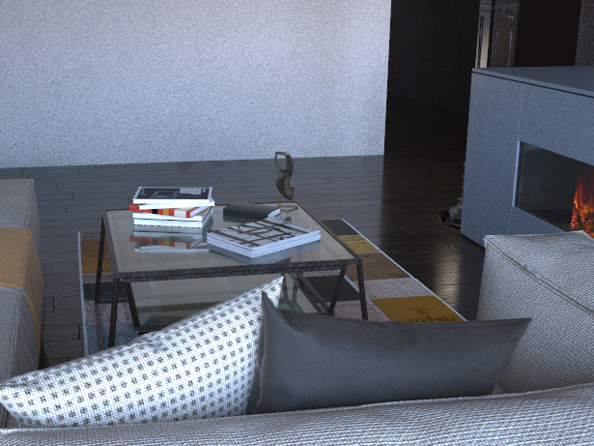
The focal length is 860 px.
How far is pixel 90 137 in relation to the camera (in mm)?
5887

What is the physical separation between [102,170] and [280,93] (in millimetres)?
1393

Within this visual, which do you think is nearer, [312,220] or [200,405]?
[200,405]

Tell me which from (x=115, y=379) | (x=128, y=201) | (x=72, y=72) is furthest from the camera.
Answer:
(x=72, y=72)

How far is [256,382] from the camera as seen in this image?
132cm

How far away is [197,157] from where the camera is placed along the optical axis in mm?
6124

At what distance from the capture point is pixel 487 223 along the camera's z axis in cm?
413

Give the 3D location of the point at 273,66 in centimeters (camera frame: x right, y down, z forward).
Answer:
(-17, -112, 610)

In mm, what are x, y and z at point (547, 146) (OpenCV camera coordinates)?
(1023, -314, 3594)

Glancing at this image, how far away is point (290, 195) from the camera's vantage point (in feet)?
10.5

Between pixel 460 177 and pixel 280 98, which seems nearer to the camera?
pixel 460 177

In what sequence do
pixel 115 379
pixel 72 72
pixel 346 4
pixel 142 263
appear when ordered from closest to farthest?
pixel 115 379
pixel 142 263
pixel 72 72
pixel 346 4

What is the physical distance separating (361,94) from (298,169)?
33.4 inches

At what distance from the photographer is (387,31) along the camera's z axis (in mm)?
6249

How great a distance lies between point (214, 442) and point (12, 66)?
5075 millimetres

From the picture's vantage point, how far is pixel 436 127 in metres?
7.80

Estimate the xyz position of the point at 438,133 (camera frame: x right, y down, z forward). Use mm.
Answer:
(1204, -763, 7443)

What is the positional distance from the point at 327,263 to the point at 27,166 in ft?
12.4

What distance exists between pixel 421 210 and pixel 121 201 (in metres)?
1.73

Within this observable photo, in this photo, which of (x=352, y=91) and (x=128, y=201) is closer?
(x=128, y=201)

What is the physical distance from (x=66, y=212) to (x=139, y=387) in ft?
12.0

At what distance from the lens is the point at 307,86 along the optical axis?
620 cm

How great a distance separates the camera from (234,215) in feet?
10.2
